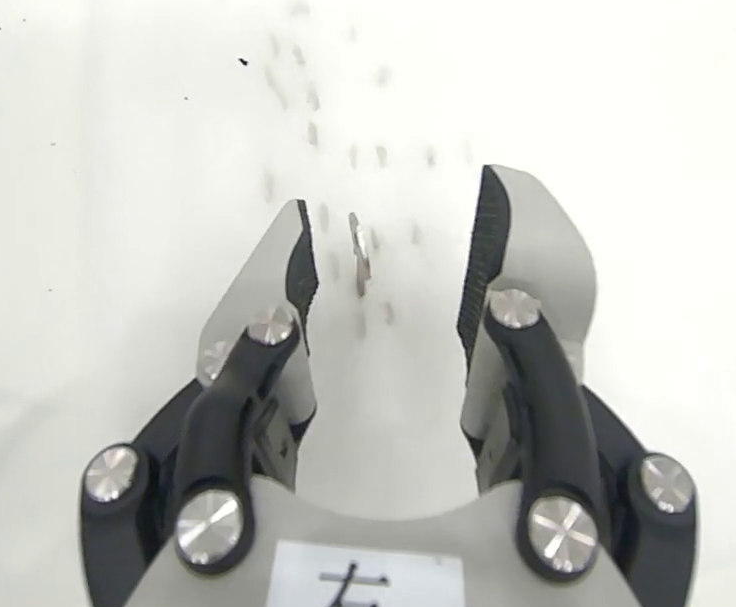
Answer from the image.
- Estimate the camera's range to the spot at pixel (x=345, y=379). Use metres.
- 0.154 metres
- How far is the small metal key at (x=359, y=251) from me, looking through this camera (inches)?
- 6.1 inches
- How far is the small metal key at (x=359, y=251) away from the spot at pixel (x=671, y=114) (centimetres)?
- 12.5 centimetres
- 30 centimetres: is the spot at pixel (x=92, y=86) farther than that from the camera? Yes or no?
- no
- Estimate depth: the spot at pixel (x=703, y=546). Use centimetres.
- 15.7 centimetres
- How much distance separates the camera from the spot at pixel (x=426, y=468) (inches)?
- 6.1 inches
